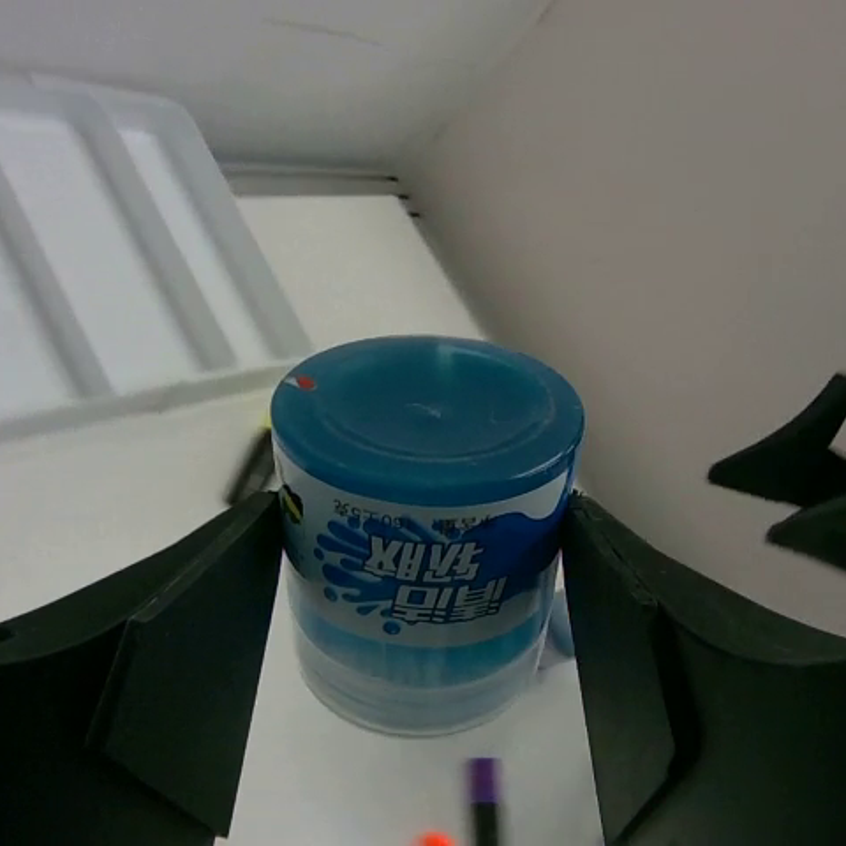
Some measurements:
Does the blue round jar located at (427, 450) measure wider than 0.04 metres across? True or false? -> true
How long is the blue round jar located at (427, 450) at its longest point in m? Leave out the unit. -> 0.086
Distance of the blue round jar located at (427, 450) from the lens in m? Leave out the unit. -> 0.124
